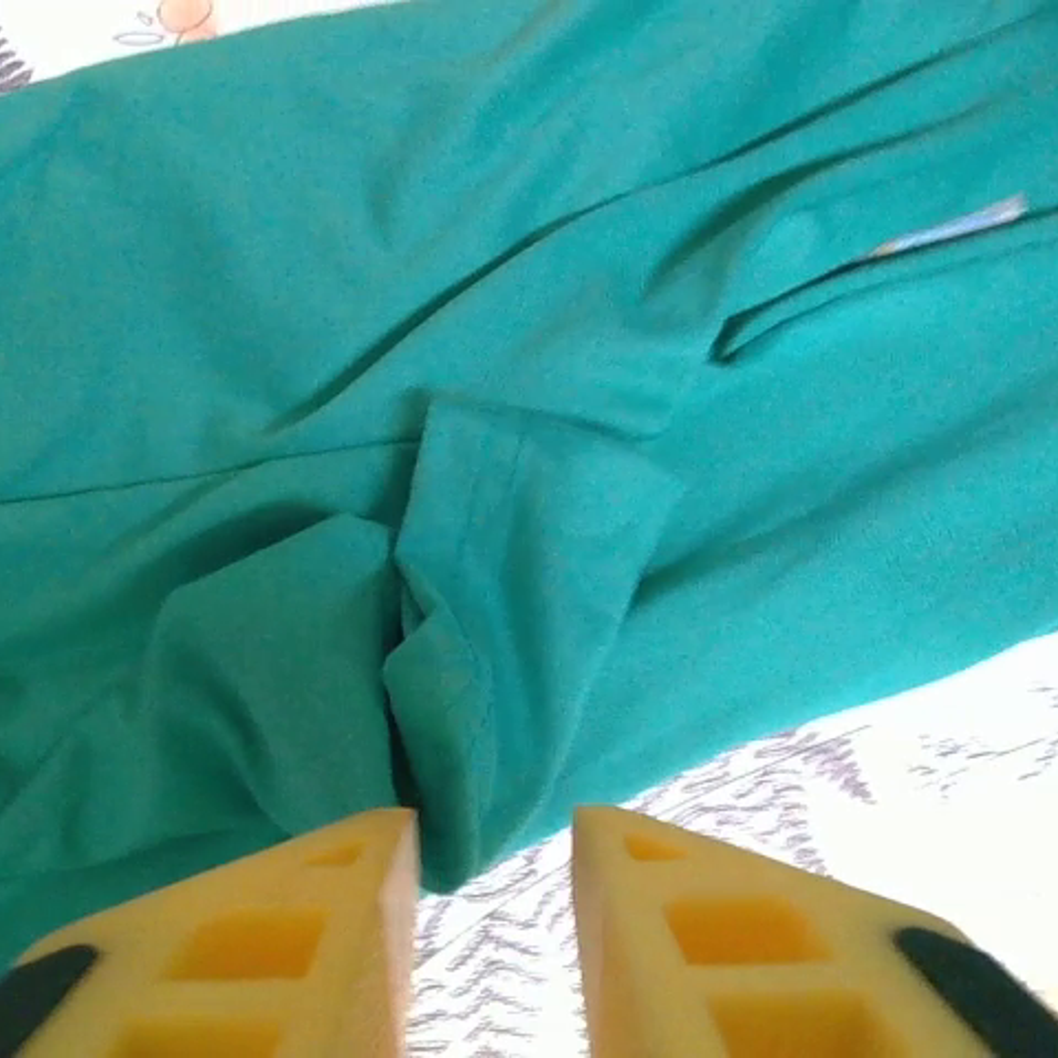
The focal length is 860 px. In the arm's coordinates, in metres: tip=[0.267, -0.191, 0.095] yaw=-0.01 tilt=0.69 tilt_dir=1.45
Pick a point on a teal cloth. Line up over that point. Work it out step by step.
Teal cloth: pixel (303, 424)
Going straight down, the gripper lands at: (467, 806)
Error right in the picture ≈ -0.031 m
Error up in the picture ≈ 0.072 m
Picture right, in the arm's axes = (cos(yaw), sin(yaw)) = (cos(-0.01), sin(-0.01)) = (1.000, -0.010)
Picture up, in the arm's axes = (-sin(yaw), cos(yaw)) = (0.010, 1.000)
Move = error right × picture right + error up × picture up = -0.031 × (1.000, -0.010) + 0.072 × (0.010, 1.000) = (-0.030, 0.072) m
Target = tip + move = (0.267, -0.191) + (-0.030, 0.072) = (0.237, -0.119) m
Distance to move = √((-0.030)² + 0.072²) = 0.078 m
Already lined up (within 0.02 m)? 0.078 ≥ 0.02, so no
